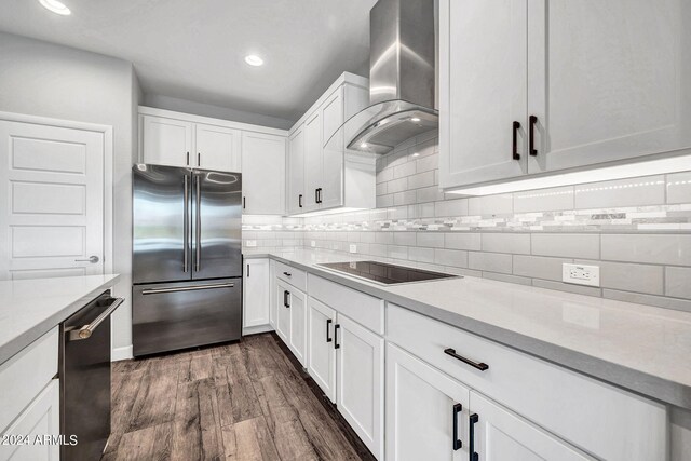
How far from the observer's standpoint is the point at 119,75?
8.57 feet

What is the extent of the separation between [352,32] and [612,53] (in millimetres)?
1859

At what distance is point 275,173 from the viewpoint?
355 cm

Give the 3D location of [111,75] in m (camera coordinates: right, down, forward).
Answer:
(-2.12, -1.41, 2.59)

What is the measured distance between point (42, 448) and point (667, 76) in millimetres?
1934

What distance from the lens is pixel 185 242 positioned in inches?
105

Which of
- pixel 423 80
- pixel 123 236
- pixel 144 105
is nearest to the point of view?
pixel 423 80

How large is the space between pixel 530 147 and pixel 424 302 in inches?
25.6

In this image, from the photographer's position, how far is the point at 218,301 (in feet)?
9.32

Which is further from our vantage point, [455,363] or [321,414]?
[321,414]

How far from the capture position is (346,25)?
2.11 meters

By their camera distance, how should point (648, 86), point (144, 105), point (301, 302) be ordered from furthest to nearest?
1. point (144, 105)
2. point (301, 302)
3. point (648, 86)

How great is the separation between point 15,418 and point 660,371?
1393mm

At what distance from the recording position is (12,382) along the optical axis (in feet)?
2.20

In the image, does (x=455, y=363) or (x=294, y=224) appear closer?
(x=455, y=363)

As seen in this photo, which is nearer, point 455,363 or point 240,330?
point 455,363

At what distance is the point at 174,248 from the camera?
264 cm

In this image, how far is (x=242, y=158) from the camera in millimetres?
3357

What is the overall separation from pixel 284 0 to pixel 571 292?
234 cm

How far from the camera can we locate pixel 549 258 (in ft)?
3.98

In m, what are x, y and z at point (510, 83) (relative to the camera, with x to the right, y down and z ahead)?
(0.61, -0.54, 1.05)

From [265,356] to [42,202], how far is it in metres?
2.28

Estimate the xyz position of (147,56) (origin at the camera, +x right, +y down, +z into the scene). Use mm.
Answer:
(-1776, -1559, 2557)
